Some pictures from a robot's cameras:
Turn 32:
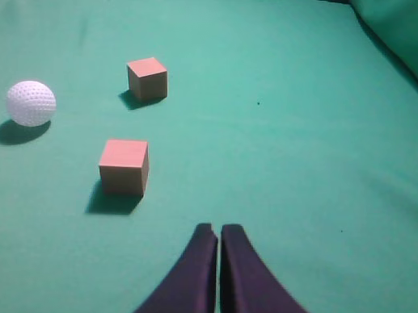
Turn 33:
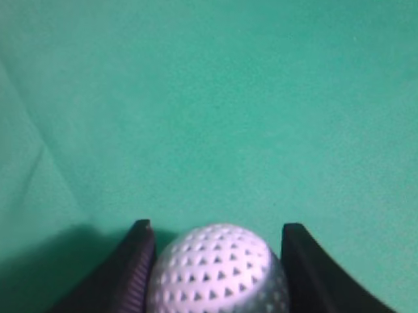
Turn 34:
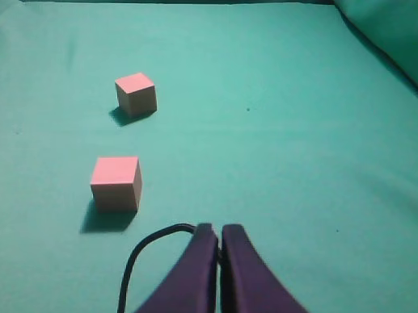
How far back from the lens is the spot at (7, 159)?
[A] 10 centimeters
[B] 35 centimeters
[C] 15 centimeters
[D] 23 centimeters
[B] 35 centimeters
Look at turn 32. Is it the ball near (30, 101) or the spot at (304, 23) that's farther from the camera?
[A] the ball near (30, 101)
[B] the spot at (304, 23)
[B] the spot at (304, 23)
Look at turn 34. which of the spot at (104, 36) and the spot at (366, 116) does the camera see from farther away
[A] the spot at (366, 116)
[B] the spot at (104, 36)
[B] the spot at (104, 36)
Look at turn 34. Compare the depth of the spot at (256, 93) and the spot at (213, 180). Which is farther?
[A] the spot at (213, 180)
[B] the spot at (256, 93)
[B] the spot at (256, 93)
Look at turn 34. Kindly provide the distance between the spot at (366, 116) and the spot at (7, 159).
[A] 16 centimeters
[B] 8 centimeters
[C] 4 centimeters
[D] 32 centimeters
[D] 32 centimeters
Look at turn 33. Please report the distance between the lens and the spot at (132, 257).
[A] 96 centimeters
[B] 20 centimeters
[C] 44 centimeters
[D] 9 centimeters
[D] 9 centimeters
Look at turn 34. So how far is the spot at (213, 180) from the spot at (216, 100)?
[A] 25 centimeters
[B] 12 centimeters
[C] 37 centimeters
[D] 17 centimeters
[B] 12 centimeters
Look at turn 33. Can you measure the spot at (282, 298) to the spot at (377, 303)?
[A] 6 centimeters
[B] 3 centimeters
[B] 3 centimeters
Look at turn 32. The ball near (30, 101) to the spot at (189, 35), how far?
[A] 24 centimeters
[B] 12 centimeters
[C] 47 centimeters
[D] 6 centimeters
[A] 24 centimeters
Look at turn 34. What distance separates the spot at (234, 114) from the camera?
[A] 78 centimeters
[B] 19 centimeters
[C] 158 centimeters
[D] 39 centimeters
[D] 39 centimeters
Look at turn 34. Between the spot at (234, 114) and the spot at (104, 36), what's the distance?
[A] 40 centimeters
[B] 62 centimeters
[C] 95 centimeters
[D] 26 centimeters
[D] 26 centimeters
